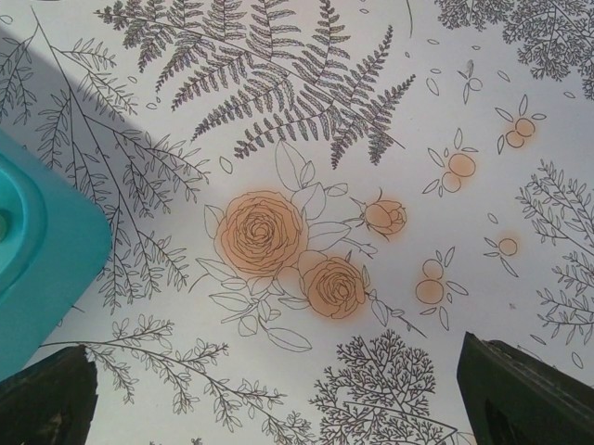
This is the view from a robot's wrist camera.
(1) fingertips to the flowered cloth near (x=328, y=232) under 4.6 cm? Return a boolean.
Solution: False
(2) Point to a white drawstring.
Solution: I don't see the white drawstring anywhere in the frame.
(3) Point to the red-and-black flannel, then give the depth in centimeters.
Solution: The camera can't see the red-and-black flannel from here.
